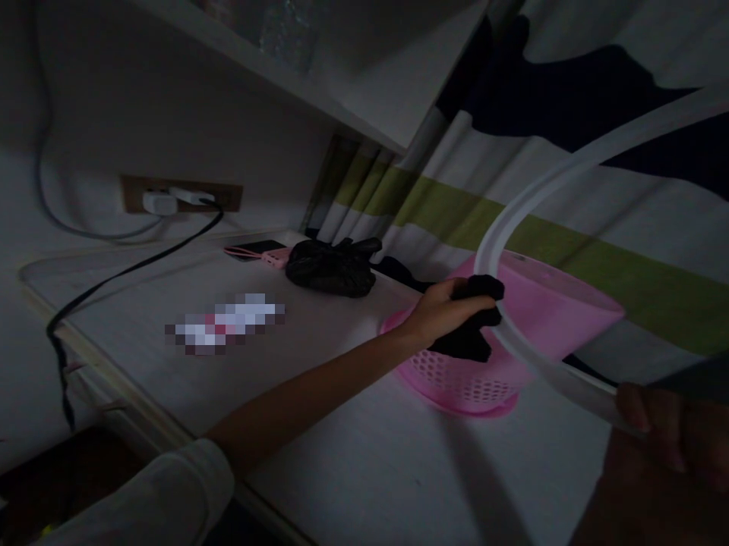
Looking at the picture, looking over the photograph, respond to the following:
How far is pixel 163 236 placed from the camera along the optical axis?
469mm

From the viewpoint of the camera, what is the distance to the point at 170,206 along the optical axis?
16.49 inches

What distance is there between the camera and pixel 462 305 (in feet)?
0.717

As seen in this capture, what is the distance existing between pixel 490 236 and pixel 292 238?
63.2 cm

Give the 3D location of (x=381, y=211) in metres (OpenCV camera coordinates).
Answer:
(0.049, -0.240, 0.690)

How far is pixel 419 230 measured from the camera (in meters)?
0.764

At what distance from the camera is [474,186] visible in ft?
1.902

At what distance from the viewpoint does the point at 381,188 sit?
62.7 centimetres

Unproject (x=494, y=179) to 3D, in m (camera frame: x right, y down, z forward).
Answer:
(0.302, -0.288, 0.538)

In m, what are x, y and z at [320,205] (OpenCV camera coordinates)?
(-0.148, -0.306, 0.804)

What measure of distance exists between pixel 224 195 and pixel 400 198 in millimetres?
467

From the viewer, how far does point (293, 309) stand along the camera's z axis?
0.453 m

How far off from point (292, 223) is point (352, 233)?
0.188m

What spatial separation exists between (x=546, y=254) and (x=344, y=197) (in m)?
0.567

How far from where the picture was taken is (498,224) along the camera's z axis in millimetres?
256

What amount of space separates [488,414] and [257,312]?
43.2 cm

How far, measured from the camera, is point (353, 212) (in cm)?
68.6

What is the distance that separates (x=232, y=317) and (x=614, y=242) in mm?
808
